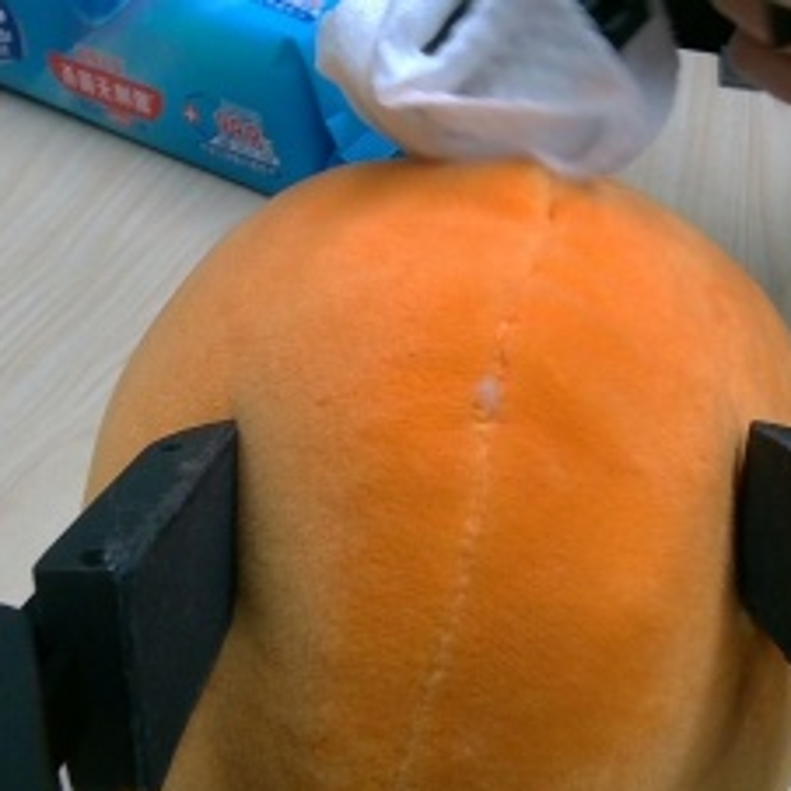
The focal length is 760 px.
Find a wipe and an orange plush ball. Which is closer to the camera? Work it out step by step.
Wipe: at (477, 78), depth ~ 10.5 cm
Orange plush ball: at (491, 358), depth ~ 8.3 cm
Comparison: 8.3 < 10.5
Closer: orange plush ball
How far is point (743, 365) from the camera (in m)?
0.095
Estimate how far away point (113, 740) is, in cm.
6.4
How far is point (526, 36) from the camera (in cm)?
10.5
